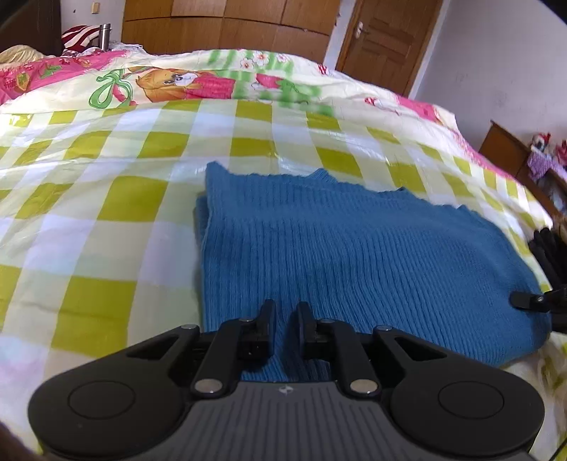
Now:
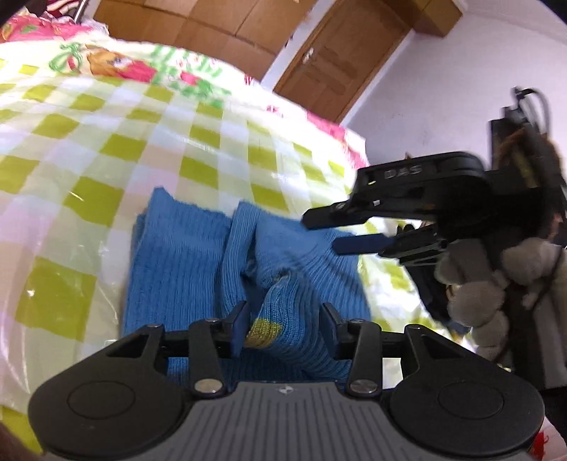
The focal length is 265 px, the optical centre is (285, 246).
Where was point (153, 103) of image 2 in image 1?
[253, 126]
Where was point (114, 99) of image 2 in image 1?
[200, 131]
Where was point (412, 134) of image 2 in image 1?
[486, 96]
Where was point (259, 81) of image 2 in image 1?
[320, 65]
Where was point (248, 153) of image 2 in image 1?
[390, 174]
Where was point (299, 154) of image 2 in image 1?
[431, 161]
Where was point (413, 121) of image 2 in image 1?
[483, 83]
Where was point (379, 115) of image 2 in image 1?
[446, 80]
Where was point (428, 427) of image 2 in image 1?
on the gripper
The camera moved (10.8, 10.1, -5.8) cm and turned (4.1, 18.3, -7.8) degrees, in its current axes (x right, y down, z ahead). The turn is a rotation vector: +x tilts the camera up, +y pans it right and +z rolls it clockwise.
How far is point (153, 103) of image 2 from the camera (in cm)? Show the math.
Match in image 1: (253, 126)
Lens distortion: too large to triangulate
Estimated depth ≈ 38.4 cm
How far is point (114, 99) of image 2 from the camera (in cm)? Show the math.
Match in image 1: (200, 131)
Lens distortion: too large to triangulate
Estimated depth ≈ 32.9 cm
